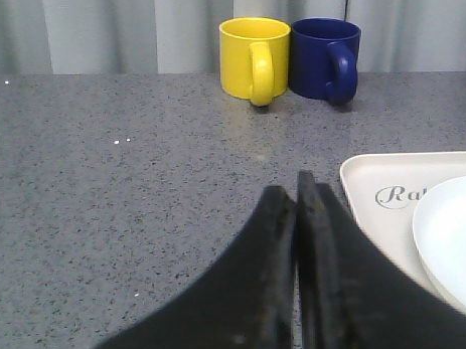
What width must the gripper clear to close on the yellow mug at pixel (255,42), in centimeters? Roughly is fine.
8 centimeters

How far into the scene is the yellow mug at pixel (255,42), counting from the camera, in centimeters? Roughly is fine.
58 centimeters

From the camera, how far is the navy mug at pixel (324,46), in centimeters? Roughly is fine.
58 centimeters

